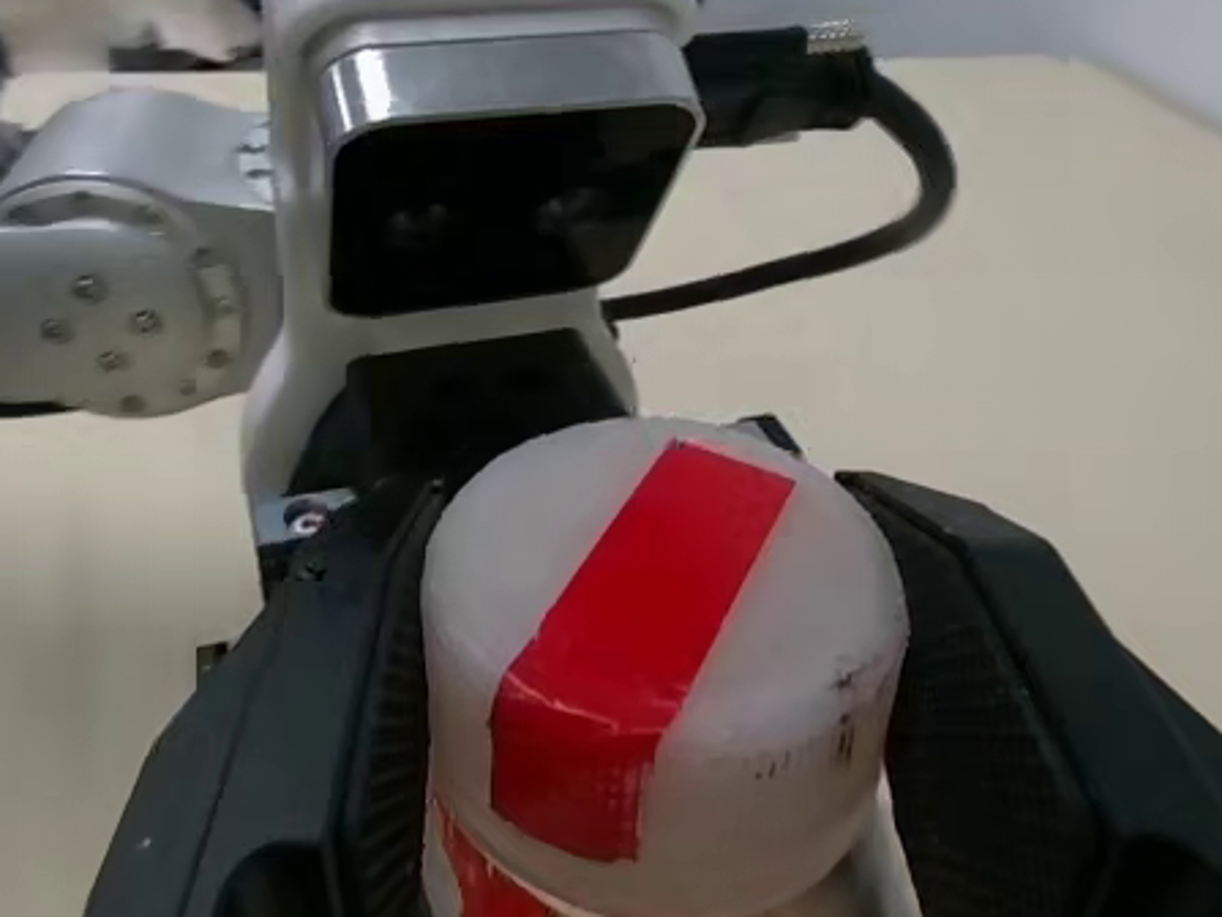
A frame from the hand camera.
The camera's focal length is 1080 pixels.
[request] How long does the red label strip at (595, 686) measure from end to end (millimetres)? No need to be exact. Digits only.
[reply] 35
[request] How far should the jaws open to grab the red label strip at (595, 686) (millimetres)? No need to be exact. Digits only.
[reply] 12
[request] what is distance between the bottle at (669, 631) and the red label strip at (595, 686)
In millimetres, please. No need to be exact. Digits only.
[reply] 7
